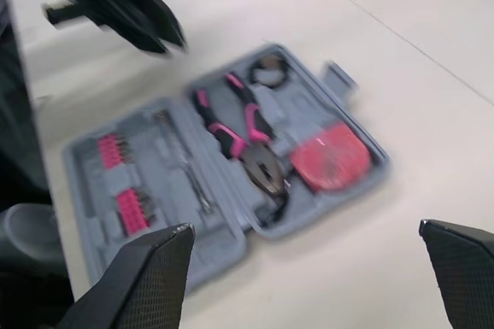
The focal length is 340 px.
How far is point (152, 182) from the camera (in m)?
0.30
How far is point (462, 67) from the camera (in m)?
0.32
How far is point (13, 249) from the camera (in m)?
0.37
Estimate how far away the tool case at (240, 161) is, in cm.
28.6
